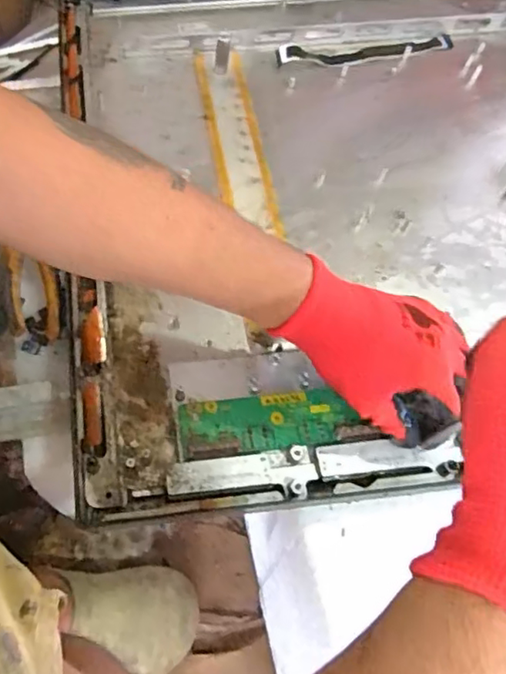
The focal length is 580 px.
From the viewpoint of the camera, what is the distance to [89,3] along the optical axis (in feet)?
2.117

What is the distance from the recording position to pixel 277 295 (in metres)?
0.379

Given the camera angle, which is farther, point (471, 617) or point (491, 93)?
point (491, 93)

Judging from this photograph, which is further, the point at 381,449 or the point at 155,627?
the point at 155,627

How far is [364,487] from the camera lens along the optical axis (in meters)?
0.450

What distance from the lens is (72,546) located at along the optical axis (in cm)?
69.8

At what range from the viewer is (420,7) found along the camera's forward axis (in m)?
0.693

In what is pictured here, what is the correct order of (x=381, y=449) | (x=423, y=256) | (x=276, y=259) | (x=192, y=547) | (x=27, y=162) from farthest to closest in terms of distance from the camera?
(x=192, y=547) → (x=423, y=256) → (x=381, y=449) → (x=276, y=259) → (x=27, y=162)

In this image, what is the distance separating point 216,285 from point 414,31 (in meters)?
0.501

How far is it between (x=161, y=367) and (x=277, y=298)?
0.145 m

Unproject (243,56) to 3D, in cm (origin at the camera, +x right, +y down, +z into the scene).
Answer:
(-1.1, -32.8, 65.0)

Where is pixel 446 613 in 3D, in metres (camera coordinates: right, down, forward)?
(0.056, 0.082, 0.197)

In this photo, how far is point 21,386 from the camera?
482 mm

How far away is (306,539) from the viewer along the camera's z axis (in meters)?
0.472

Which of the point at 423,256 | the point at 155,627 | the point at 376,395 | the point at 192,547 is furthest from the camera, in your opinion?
the point at 192,547

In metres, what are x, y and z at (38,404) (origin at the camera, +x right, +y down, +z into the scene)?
(-0.183, 0.056, 0.478)

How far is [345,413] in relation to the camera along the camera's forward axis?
1.575 ft

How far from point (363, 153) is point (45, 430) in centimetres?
41.7

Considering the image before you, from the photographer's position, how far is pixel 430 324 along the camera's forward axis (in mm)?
417

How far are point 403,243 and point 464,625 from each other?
42.0cm

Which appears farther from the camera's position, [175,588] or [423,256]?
[175,588]

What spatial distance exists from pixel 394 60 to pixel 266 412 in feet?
1.495

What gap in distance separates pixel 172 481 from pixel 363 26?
1.809 ft
